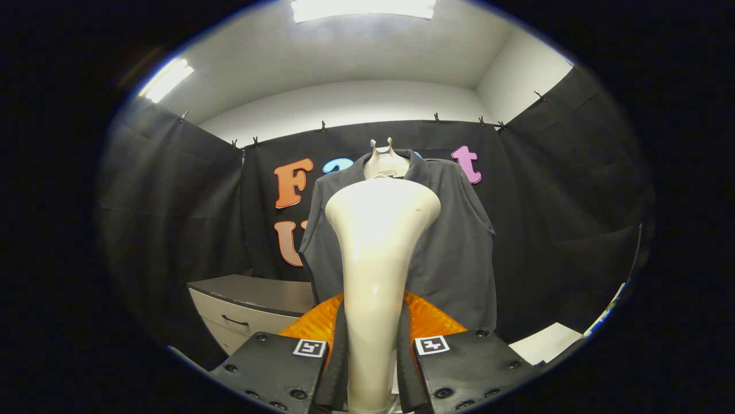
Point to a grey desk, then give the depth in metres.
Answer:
(252,296), 0.475 metres

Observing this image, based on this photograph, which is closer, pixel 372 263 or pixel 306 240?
pixel 372 263

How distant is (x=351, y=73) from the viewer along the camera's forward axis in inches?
64.05

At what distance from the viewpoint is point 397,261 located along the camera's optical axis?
11.3cm

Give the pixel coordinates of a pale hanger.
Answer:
[386, 162]

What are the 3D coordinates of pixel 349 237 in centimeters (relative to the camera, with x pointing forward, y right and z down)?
(12.5, -1.4, 1.8)

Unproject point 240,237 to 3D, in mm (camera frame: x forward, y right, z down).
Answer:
(1153, -979, 195)

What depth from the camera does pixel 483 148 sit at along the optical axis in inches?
45.43

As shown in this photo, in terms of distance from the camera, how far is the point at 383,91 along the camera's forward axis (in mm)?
1727

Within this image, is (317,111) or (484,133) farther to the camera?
(317,111)

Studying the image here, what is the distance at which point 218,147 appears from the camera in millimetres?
935

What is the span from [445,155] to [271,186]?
1.27 m

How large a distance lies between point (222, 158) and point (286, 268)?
41.48 inches

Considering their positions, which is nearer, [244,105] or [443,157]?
[443,157]

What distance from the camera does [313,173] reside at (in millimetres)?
1243

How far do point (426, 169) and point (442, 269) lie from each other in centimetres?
32.2

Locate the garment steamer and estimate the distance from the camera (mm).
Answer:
(376, 270), 109 mm

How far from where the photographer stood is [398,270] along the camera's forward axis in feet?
0.37

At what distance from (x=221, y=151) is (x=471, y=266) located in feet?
5.30

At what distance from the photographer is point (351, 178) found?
547mm

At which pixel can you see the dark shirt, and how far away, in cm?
[453,247], 43.8 cm
